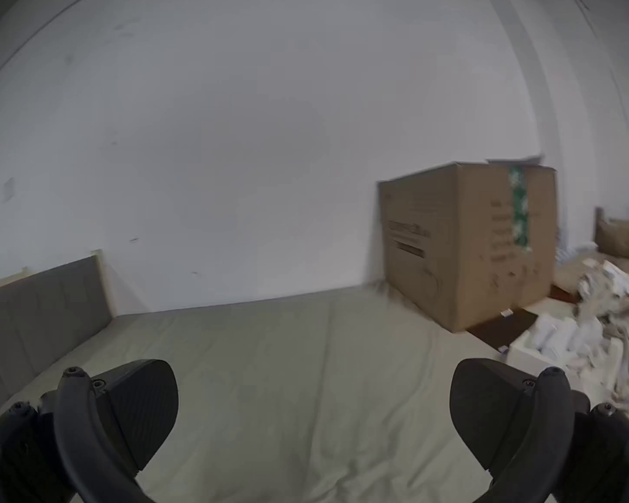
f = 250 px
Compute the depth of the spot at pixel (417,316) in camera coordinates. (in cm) 74.4 cm
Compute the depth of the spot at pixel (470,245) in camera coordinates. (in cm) 60.1 cm
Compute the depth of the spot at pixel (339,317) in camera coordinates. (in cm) 82.9 cm
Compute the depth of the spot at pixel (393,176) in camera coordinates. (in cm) 115.5 cm
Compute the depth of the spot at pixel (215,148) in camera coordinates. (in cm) 103.7 cm
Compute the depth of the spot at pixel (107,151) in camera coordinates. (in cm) 95.4 cm
